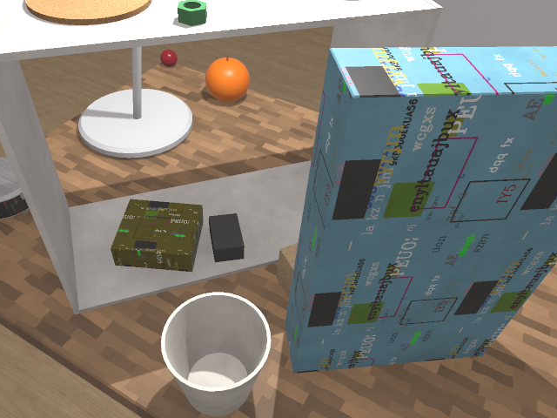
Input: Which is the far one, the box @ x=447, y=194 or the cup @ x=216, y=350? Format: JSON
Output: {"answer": "cup"}
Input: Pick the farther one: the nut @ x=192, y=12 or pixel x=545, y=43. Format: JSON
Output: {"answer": "pixel x=545, y=43"}
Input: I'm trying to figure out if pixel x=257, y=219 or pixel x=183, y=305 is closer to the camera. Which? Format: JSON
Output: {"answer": "pixel x=183, y=305"}
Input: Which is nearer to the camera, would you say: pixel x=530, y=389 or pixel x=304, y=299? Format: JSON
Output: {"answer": "pixel x=304, y=299"}
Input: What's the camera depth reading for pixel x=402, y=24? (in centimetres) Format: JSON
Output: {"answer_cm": 41}
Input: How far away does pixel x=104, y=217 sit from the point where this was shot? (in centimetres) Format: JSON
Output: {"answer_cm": 55}
